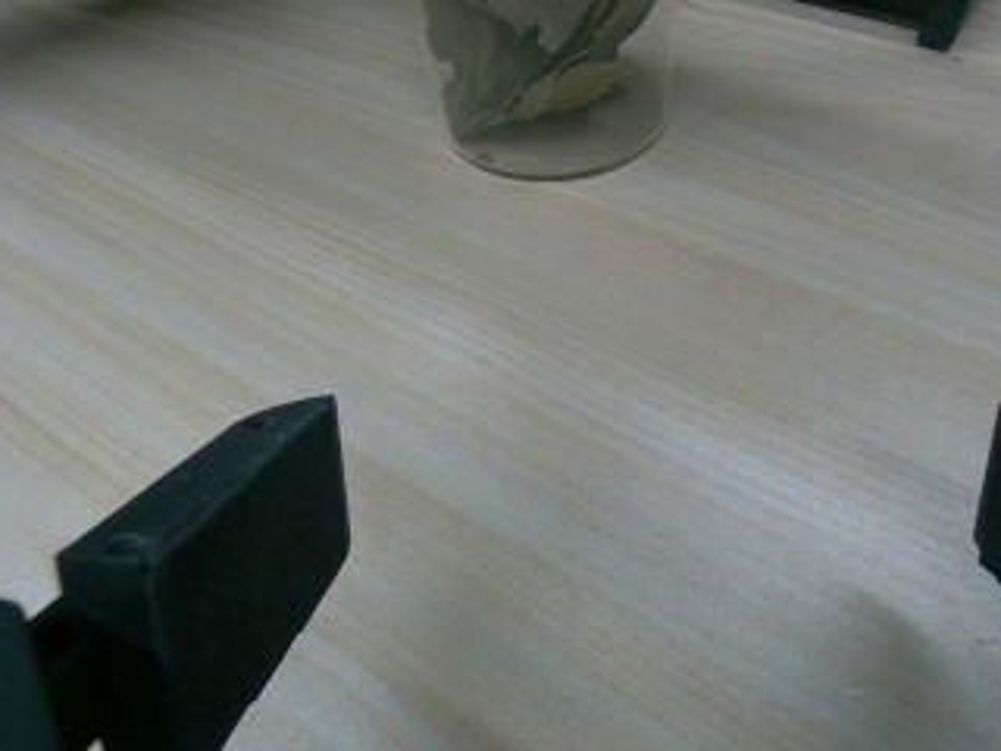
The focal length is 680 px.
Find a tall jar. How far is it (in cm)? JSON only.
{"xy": [548, 67], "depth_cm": 15.7}
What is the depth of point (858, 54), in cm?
20.7
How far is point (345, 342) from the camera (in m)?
0.15
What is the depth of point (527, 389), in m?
0.14
